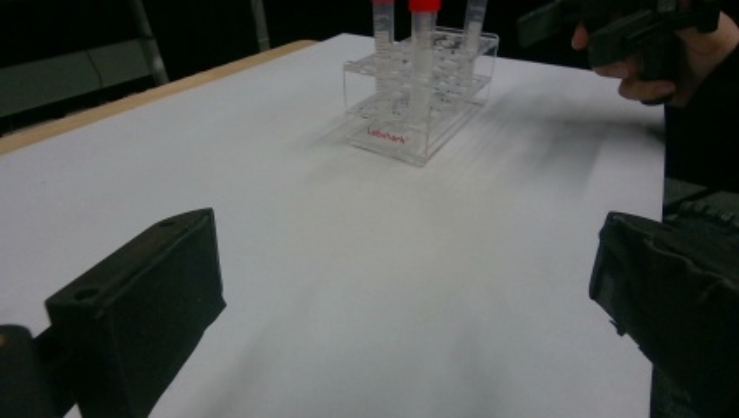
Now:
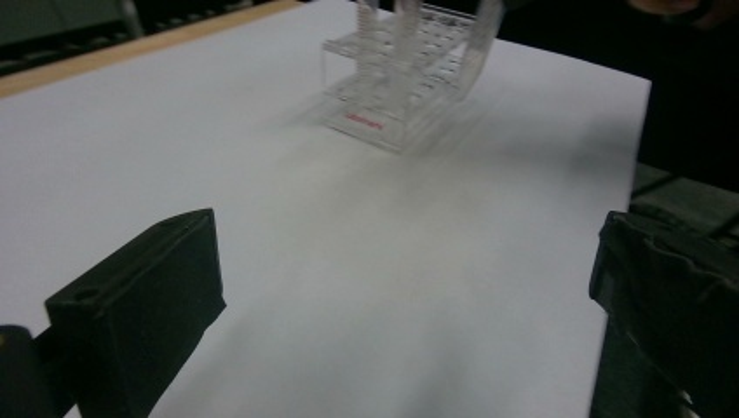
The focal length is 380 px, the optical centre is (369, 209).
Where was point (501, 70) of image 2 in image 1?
[516, 86]
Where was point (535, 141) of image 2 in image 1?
[558, 148]
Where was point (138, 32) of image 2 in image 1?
[165, 81]
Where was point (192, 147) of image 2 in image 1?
[221, 170]
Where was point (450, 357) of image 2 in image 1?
[492, 357]
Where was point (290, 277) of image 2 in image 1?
[321, 284]
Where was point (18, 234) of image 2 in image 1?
[61, 254]
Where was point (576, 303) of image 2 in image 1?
hidden
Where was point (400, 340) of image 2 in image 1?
[437, 341]
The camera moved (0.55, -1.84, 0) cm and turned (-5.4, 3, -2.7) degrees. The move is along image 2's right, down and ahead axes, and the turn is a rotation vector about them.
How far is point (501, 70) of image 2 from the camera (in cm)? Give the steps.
Same point in image 1: (516, 86)
Lens distortion: small
With the camera's turn undone = (516, 86) rotated by (5.4, -3, 2.7) degrees = (505, 55)
Shift in y = 55 - 70 = -15 px
Pixels from centre = 55 - 209 = -154 px
Depth = (focal length × move down - pixels from centre × move ahead) / shift = (380 × (-1.84) - (-154) × 0) / (-15) = (-699.2 - 0) / (-15) = -699.2 / (-15) = 46.6 cm
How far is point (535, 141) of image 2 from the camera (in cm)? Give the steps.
Same point in image 1: (558, 148)
Lens distortion: small
With the camera's turn undone = (558, 148) rotated by (5.4, -3, 2.7) degrees = (540, 121)
Shift in y = 121 - 141 = -20 px
Pixels from centre = 121 - 209 = -88 px
Depth = (focal length × move down - pixels from centre × move ahead) / shift = (380 × (-1.84) - (-88) × 0) / (-20) = (-699.2 - 0) / (-20) = -699.2 / (-20) = 35.0 cm
